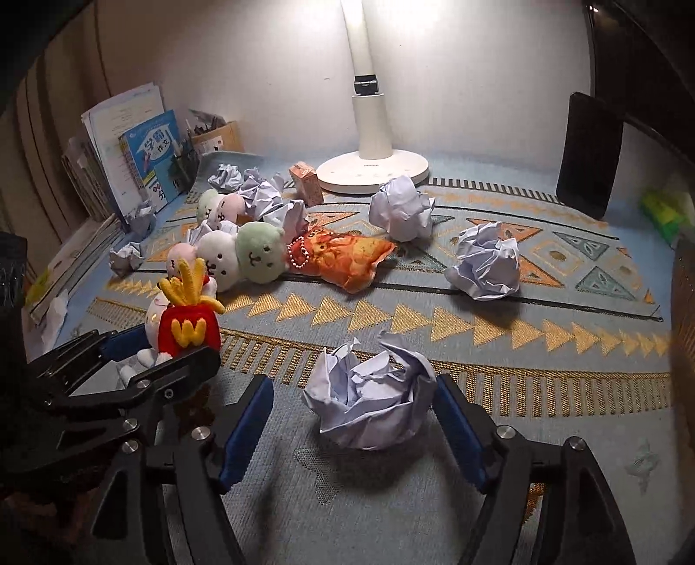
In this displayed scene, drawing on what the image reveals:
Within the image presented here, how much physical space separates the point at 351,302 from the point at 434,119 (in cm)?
34.4

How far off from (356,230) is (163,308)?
179 millimetres

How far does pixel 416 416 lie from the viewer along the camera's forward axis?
100 mm

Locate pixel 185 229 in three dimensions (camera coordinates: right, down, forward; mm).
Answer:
(-244, -116, 330)

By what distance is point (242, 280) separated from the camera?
20.6 centimetres

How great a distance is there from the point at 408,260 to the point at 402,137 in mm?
285

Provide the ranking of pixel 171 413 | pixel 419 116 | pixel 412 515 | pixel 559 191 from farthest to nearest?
pixel 419 116 > pixel 559 191 > pixel 171 413 > pixel 412 515

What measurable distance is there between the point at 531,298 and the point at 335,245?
151 millimetres

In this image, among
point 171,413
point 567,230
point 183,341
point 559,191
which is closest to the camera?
point 183,341

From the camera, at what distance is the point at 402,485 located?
0.10m

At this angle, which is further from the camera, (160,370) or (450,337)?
(450,337)

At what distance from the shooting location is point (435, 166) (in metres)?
0.34

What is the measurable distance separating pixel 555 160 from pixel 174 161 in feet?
2.47

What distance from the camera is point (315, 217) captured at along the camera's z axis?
0.27 m

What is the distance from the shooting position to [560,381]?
118 mm

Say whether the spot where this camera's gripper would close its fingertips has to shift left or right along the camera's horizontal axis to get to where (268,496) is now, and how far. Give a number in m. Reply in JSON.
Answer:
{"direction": "left", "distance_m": 0.042}

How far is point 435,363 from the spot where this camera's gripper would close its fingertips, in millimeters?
49

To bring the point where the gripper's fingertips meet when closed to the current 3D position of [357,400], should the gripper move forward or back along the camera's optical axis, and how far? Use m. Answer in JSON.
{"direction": "back", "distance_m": 0.028}

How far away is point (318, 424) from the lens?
13.0 cm

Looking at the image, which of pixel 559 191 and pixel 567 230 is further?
pixel 559 191

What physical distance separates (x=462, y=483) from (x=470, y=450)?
4.9cm

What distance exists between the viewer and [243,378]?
15.5 cm

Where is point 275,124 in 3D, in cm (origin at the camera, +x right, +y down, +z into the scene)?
(-13.6, -33.3, 39.0)

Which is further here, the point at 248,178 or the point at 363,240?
the point at 248,178

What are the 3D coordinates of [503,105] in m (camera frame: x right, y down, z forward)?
(0.230, -0.304, 0.266)

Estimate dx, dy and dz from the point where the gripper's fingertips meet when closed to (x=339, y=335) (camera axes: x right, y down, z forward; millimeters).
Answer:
(-8, -19, 38)

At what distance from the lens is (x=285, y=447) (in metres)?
0.12
